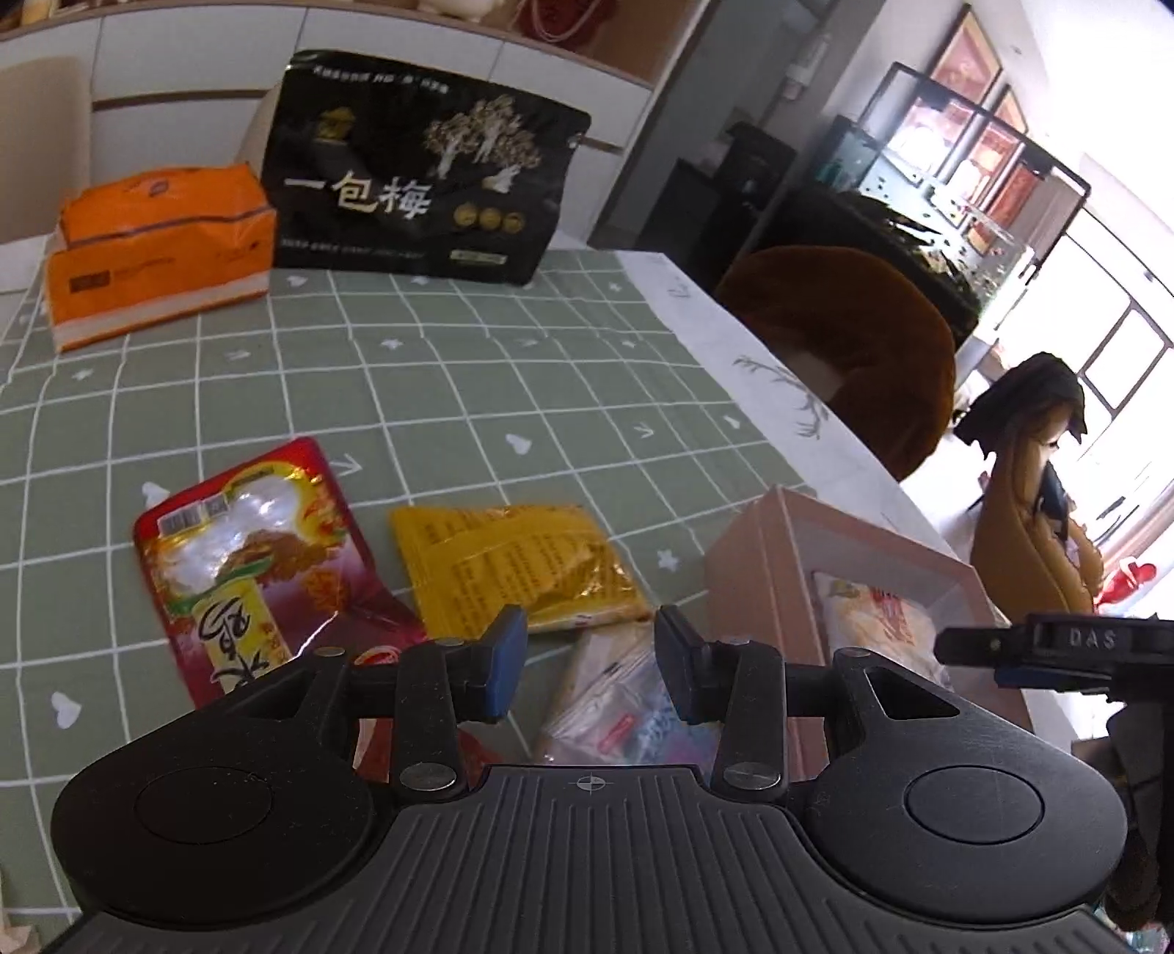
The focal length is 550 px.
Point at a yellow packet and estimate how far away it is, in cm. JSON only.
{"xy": [548, 561], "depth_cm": 21.9}
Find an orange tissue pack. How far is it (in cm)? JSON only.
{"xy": [144, 249], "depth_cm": 21.1}
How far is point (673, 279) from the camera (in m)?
0.56
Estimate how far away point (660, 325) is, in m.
0.50
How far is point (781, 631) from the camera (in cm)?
22.7
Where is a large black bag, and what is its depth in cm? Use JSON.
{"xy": [393, 166], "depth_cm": 32.6}
